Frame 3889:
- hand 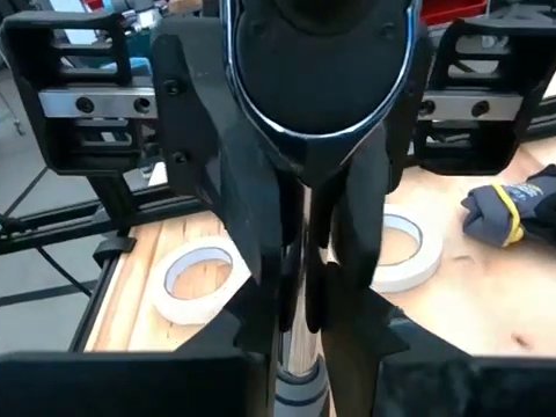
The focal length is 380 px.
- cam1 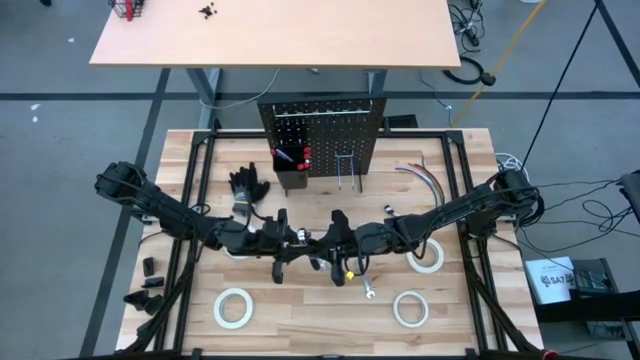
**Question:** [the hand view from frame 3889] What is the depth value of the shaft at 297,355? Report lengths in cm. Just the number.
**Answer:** 10.0

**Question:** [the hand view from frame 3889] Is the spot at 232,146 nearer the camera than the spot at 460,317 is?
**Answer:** yes

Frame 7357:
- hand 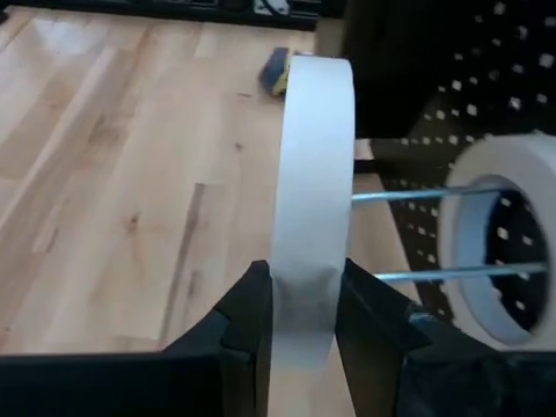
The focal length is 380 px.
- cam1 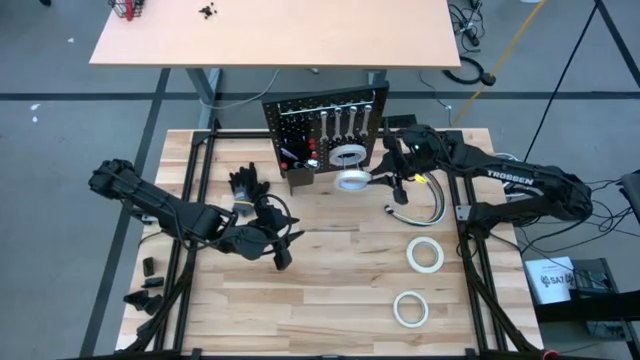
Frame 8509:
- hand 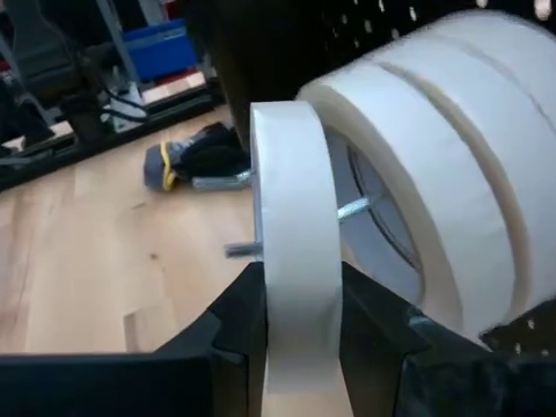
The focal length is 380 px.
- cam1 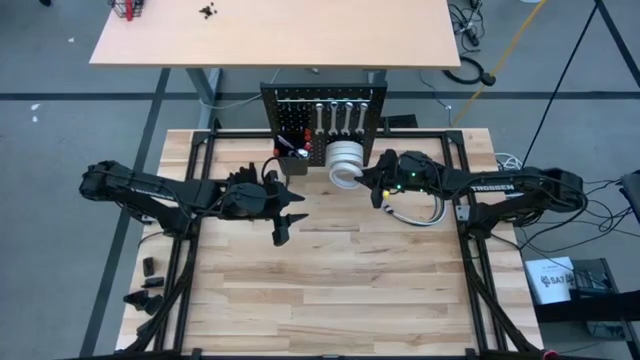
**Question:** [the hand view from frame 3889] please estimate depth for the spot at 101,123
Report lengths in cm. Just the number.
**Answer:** 14.2

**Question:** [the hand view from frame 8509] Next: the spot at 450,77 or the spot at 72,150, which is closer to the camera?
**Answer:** spot at 450,77

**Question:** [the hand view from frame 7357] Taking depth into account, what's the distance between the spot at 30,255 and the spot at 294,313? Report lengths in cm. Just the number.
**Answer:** 32.7

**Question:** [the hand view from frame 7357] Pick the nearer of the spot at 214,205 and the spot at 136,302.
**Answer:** spot at 136,302

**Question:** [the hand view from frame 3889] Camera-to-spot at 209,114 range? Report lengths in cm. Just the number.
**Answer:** 9.8

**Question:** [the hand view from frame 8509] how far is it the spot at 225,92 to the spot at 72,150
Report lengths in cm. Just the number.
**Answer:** 42.3

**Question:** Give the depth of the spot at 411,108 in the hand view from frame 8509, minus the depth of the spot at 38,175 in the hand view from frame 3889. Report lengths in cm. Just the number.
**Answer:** -274.8

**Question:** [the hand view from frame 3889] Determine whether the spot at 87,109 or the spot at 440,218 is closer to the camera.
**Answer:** spot at 87,109

